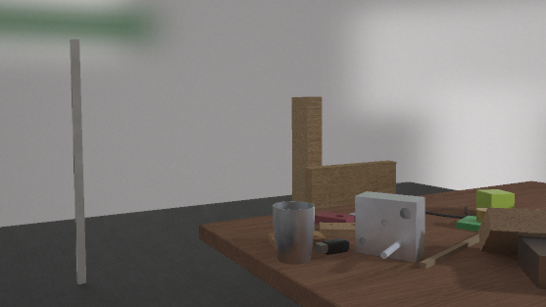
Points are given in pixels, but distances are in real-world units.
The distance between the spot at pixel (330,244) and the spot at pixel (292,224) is 3.5 inches.
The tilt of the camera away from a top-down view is 84°.
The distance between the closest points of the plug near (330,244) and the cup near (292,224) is 0.6 inches.
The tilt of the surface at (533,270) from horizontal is 90°.
